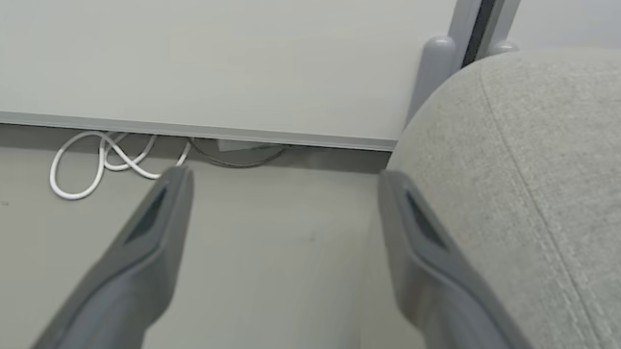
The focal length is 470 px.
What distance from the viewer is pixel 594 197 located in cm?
19.6

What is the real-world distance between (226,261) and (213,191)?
13.3 centimetres

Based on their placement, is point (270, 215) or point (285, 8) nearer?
point (285, 8)

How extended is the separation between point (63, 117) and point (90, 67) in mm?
101

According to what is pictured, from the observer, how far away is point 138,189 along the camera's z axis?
2.206 feet

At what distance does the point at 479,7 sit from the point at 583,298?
487 mm

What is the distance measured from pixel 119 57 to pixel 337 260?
390mm

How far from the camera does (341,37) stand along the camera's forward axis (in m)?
0.589

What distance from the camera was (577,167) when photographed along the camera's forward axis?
0.697ft

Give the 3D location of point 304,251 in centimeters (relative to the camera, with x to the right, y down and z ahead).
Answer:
(-0.8, 10.0, 61.5)

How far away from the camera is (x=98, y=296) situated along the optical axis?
0.234ft

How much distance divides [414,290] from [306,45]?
0.544 metres

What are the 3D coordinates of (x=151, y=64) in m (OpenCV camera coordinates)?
(-0.211, -0.146, 0.611)

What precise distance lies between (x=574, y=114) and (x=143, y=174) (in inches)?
23.38

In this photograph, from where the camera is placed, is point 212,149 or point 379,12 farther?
point 212,149

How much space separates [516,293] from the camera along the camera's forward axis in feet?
0.608

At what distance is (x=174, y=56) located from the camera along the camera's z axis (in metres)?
0.603

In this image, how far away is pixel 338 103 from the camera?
0.650 m

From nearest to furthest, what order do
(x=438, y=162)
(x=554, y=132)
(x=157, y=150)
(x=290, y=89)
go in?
1. (x=554, y=132)
2. (x=438, y=162)
3. (x=290, y=89)
4. (x=157, y=150)

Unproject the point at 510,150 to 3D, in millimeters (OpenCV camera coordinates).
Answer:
(101, -12, 240)

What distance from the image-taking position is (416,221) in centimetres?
9.1

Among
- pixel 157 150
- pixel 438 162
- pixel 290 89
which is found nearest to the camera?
pixel 438 162

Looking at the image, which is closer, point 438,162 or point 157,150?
point 438,162
